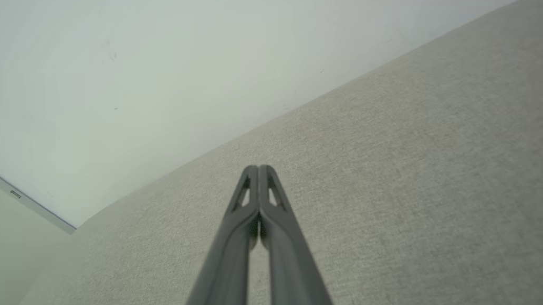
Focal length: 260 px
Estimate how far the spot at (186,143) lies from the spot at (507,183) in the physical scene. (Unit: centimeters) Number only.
65.1
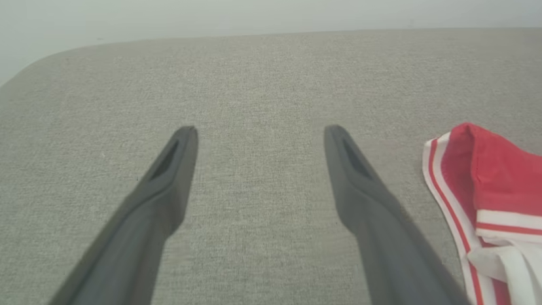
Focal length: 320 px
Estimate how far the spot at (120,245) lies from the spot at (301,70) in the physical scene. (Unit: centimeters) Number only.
32.0
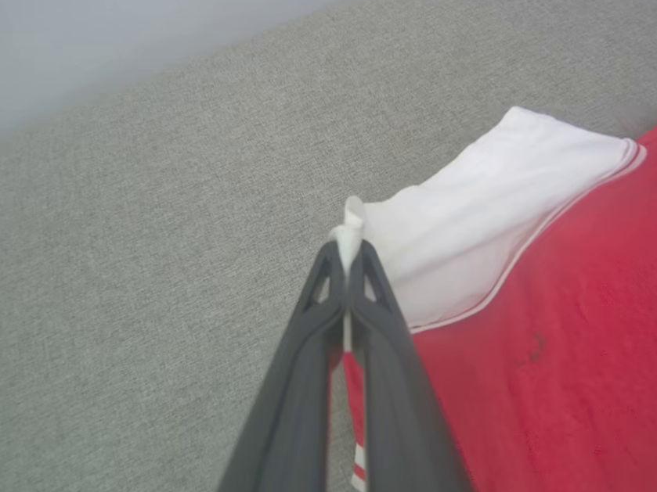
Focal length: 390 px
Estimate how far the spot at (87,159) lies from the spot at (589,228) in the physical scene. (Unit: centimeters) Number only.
33.1
